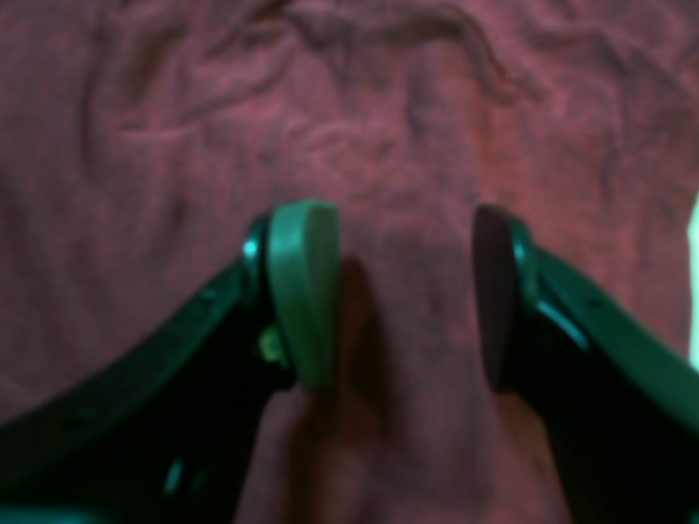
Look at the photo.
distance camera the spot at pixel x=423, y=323 ~110 mm.
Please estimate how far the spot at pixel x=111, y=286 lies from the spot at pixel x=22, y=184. ~41 mm.
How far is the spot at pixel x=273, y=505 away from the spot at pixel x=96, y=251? ~84 mm.
